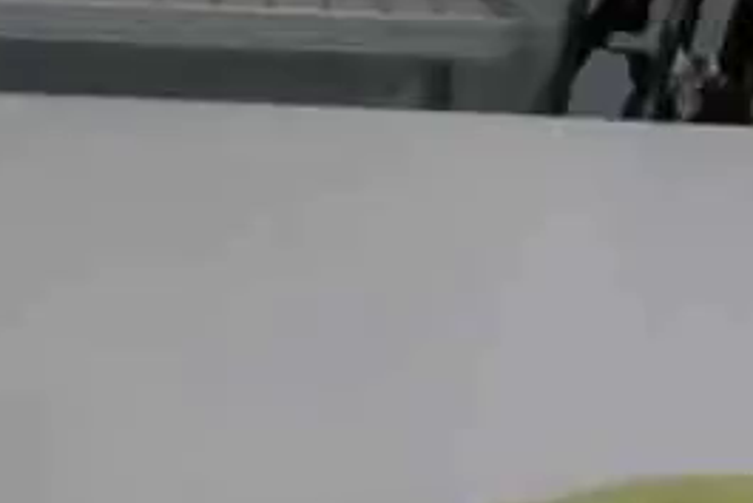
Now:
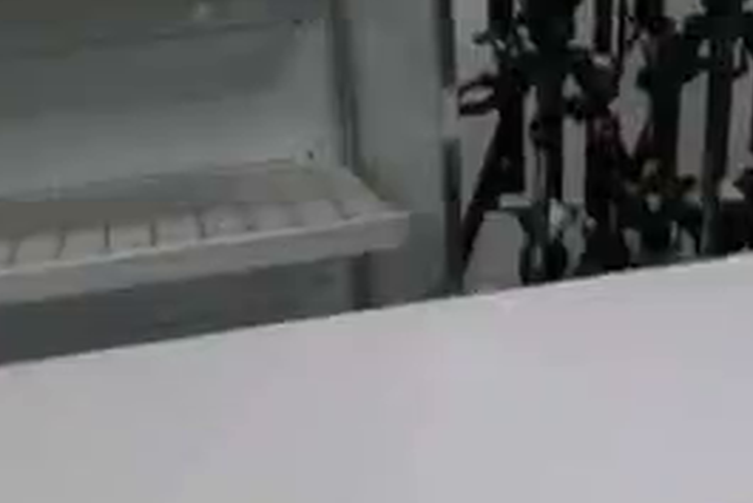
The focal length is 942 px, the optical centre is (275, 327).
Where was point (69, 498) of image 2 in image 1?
[40, 278]
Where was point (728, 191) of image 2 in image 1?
out of view
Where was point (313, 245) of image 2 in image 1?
[397, 40]
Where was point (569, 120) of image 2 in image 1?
out of view
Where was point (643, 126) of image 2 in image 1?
out of view
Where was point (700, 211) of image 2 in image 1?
out of view
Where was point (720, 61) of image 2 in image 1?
out of view
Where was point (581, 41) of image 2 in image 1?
out of view
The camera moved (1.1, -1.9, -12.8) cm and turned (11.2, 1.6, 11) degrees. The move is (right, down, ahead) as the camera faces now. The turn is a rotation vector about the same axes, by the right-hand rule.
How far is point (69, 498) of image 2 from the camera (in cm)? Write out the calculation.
Match in image 1: (40, 278)
Lens distortion: small
Corrected for the turn = (40, 278) rotated by (-11.2, -1.6, -11) degrees = (21, 512)
Shift in x = 21 − 69 = -48 px
Pixels from centre = 21 − 275 = -254 px
Depth = (focal length × move right − pixels from centre × move ahead) / shift = (942 × 1.1 − (-254) × (-12.8)) / (-48) = (1036.2 − 3251.2) / (-48) = -2215 / (-48) = 46.1 cm
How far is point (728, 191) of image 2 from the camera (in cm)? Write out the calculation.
Match in image 1: out of view, so can't triangulate
Estimated depth ≈ 140.0 cm
